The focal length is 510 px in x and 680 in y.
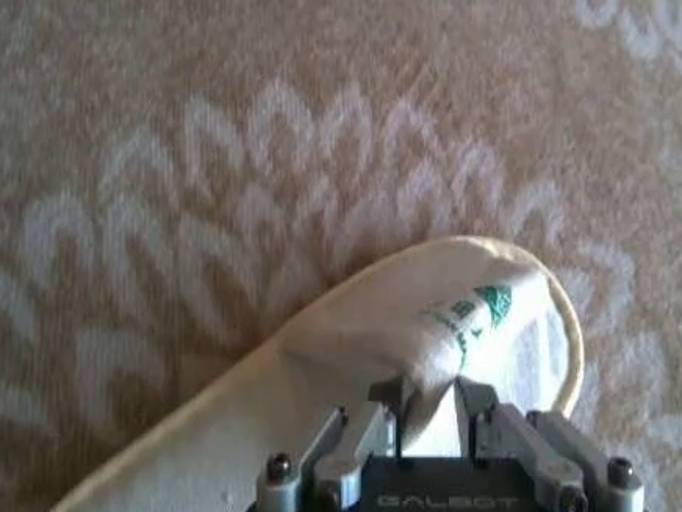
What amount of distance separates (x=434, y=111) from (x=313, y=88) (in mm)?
80

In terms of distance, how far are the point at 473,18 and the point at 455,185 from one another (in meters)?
0.118

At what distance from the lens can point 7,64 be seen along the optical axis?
12.47 inches

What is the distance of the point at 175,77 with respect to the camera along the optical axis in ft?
1.062

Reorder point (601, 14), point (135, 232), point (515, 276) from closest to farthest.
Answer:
point (515, 276), point (135, 232), point (601, 14)

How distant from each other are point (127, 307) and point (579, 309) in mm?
247

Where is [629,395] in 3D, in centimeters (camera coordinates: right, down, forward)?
(16.1, 5.9, 26.6)

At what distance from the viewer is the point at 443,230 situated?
0.297 meters

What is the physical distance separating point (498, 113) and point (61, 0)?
28.6 centimetres

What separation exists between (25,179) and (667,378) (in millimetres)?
364

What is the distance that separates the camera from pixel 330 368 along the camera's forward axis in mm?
236

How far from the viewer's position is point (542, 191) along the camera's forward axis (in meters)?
0.313

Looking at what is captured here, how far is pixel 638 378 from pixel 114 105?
0.326 metres

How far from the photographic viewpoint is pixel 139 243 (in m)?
0.284

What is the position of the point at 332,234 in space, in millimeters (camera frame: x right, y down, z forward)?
(-4, -10, 293)

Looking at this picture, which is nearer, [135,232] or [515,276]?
[515,276]

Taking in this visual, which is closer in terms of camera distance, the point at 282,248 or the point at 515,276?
the point at 515,276

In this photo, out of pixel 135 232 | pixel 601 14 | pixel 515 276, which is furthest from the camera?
pixel 601 14

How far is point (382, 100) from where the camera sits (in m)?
0.330

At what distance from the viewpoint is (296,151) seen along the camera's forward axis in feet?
1.022

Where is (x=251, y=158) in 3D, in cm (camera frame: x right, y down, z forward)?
(-5.2, -4.3, 30.7)

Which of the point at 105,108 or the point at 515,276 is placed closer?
the point at 515,276

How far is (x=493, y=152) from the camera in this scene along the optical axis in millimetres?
321
